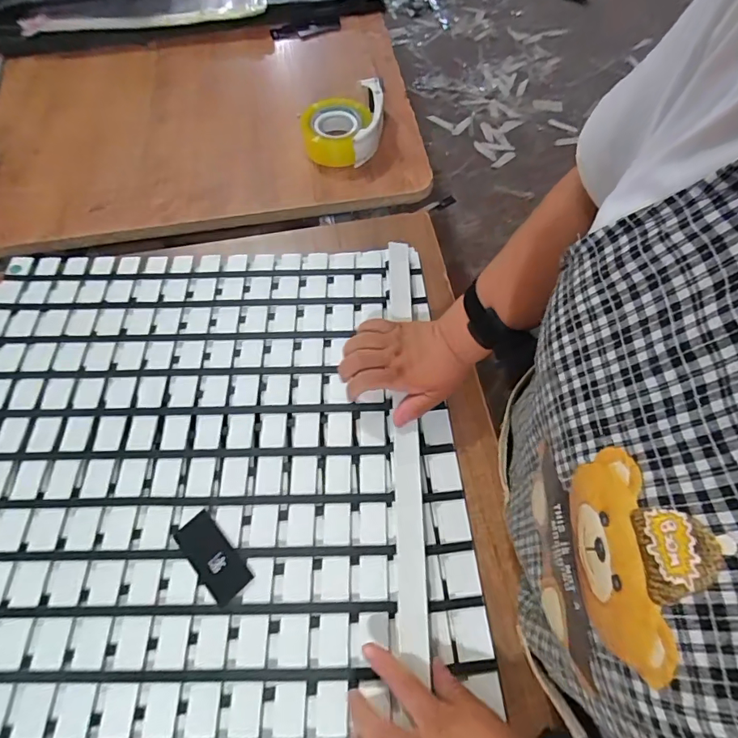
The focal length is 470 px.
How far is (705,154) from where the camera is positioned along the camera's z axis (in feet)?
0.599

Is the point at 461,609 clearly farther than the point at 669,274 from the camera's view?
Yes

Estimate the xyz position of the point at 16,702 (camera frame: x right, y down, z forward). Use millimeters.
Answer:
(-316, 296, 468)

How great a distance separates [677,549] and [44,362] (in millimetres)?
690

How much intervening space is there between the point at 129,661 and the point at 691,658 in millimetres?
487

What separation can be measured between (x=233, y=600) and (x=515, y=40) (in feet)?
8.638

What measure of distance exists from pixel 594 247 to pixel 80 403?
594 millimetres

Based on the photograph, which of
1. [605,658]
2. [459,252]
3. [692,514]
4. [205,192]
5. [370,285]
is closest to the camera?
[692,514]

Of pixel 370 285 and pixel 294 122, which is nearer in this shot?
pixel 370 285

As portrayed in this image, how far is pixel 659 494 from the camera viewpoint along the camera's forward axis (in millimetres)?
183

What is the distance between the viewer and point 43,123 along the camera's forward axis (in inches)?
32.70

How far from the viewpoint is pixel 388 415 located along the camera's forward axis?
1.821ft

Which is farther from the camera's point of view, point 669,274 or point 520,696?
point 520,696

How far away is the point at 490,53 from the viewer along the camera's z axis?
6.978 ft

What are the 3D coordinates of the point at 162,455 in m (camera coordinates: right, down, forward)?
(-0.233, 0.094, 0.552)

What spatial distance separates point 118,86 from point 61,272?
434 mm

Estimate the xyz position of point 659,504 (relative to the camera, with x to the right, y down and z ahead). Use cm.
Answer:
(11.1, 5.1, 18.2)

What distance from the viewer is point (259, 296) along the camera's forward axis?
2.138 feet

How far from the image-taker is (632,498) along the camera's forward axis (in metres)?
0.192

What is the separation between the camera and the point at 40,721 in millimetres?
462

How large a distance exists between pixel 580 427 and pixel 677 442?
46 mm

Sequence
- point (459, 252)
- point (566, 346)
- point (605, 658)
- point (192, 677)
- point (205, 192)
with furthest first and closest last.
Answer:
point (459, 252) → point (205, 192) → point (192, 677) → point (566, 346) → point (605, 658)

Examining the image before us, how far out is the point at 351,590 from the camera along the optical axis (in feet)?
1.612
